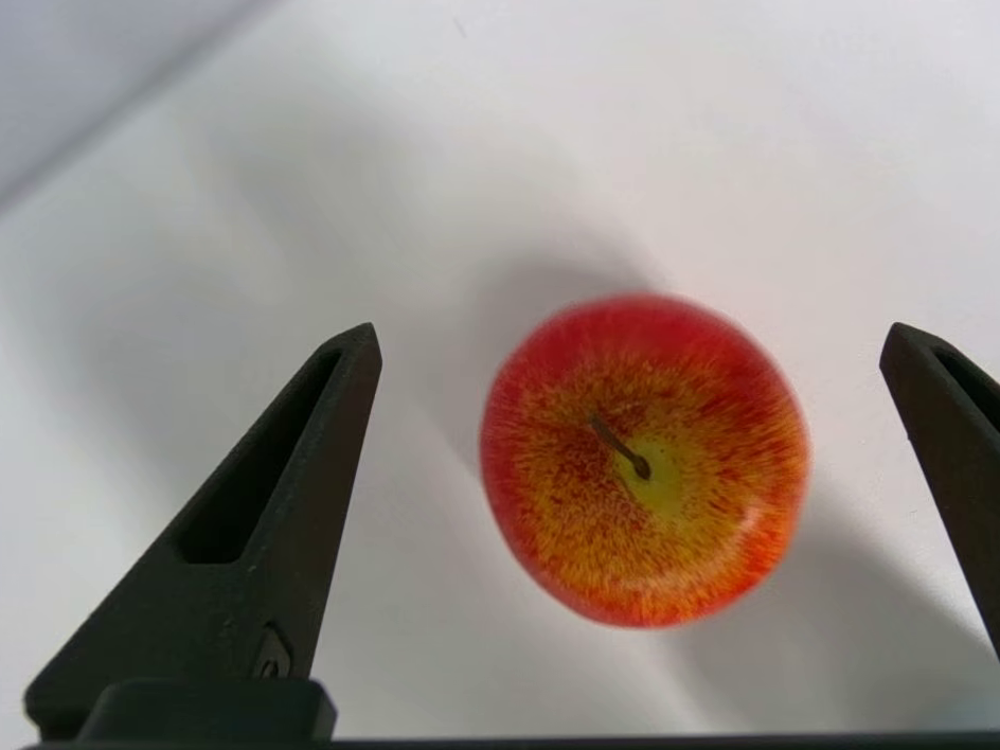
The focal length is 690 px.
Measure the width of the apple at (646,439) from the image. Tell me briefly.
Somewhere near 2.9 in.
Estimate the distance between the camera and the apple at (646,439). Tell me briefly.
Somewhere near 6.0 in.
